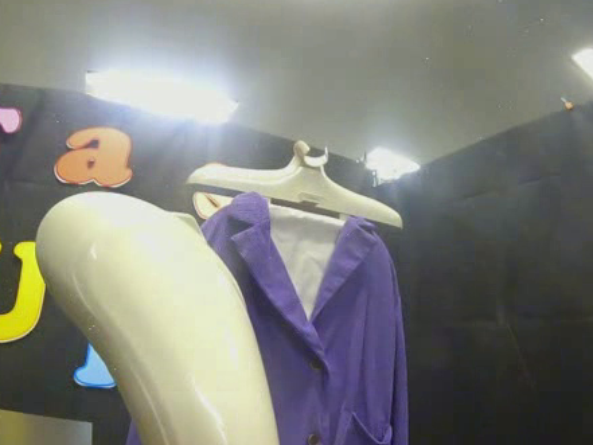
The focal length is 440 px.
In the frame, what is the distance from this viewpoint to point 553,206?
939 mm

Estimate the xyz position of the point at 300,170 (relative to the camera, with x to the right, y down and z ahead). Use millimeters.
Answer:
(9, -106, 767)

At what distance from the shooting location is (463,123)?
3136mm

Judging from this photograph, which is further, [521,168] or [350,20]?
[350,20]

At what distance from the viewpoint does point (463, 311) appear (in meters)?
1.07

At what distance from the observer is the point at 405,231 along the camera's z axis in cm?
142.8

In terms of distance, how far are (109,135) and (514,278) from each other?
1.18m

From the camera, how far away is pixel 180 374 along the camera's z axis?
0.10 metres

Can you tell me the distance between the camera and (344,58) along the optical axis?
257.2 cm

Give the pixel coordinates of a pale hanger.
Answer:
(296,183)

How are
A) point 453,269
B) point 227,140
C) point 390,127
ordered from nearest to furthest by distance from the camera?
point 453,269 < point 227,140 < point 390,127

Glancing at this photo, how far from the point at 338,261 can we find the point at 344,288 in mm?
48

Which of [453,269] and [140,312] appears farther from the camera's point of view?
[453,269]

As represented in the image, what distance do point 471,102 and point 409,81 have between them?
0.50 metres

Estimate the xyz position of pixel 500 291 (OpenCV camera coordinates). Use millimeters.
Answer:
(504, 160, 991)

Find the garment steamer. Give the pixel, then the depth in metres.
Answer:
(190, 424), 0.097 metres

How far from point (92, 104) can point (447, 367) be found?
1.33 metres

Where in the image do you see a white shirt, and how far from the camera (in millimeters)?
[308, 249], 684 millimeters

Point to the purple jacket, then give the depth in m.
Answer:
[344,370], 0.601 m

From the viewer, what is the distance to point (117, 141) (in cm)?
123.2

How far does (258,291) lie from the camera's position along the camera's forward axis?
1.961ft
